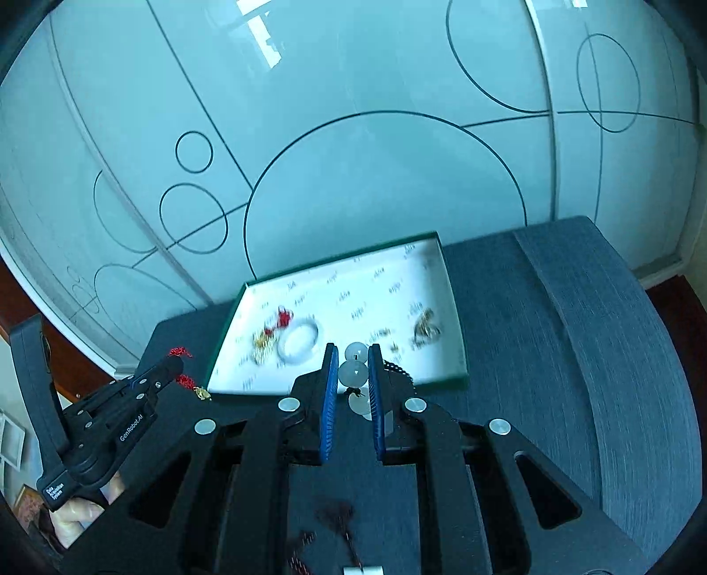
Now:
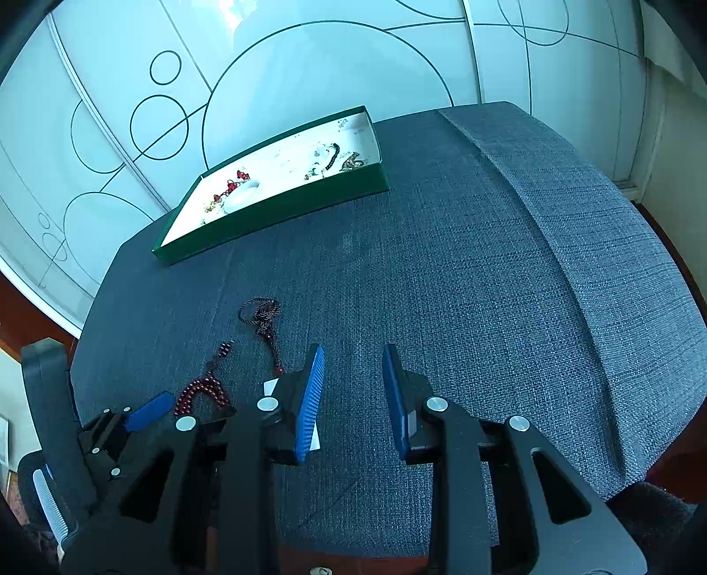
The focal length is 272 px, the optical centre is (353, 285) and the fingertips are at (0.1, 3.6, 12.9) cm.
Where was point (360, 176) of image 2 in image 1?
[442, 380]
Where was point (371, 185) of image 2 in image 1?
[451, 384]
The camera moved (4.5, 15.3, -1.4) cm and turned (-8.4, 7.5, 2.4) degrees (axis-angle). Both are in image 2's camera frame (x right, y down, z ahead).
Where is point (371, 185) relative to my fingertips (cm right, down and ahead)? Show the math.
In image 1: (451, 384)
Lens distortion: too large to triangulate
Depth ≈ 26.0 cm
Right of the camera ≈ 1.8 cm
Down from the camera ≈ -10.1 cm
Offset = (right, down, depth) − fingertips = (1.8, -10.1, 26.0) − (0.1, 3.6, 12.9) = (1.7, -13.7, 13.1) cm
Would closing now pinch that exact spot? no
